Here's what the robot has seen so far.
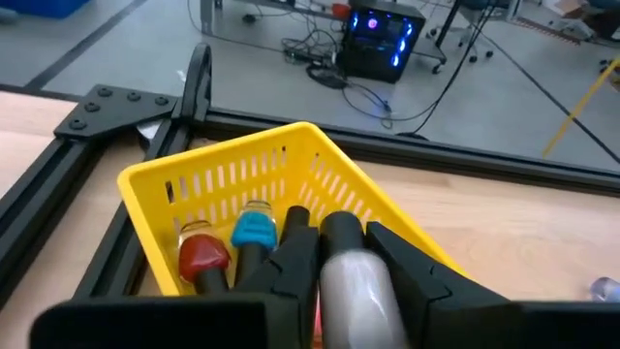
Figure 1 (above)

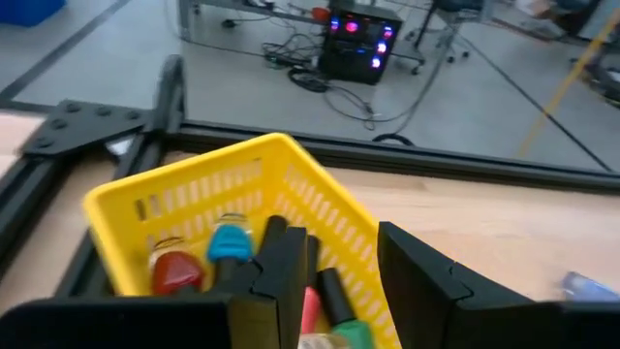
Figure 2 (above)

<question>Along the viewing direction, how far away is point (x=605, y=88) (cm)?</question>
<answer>It's 346 cm away.</answer>
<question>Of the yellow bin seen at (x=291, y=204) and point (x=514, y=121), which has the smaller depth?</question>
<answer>The yellow bin seen at (x=291, y=204), it seems.</answer>
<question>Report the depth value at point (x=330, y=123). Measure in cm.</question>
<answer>I'd say 192 cm.</answer>
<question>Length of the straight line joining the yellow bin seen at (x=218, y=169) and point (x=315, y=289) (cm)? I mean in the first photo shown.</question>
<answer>Around 11 cm.</answer>
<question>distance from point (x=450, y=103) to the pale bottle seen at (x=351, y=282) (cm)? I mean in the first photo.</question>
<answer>~262 cm</answer>
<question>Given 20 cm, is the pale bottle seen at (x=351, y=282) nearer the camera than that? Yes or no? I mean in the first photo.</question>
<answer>Yes</answer>
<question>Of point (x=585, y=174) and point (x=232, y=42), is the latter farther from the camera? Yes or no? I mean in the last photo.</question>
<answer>Yes</answer>
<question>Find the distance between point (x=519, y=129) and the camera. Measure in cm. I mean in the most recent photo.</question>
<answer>It's roughly 244 cm from the lens.</answer>
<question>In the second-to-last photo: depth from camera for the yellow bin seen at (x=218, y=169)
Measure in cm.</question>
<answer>18 cm or so.</answer>
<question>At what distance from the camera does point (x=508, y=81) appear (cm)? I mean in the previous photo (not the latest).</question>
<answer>It's roughly 295 cm from the lens.</answer>
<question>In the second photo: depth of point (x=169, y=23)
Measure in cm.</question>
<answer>Close to 242 cm.</answer>
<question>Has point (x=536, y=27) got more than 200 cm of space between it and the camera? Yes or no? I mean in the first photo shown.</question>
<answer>Yes</answer>
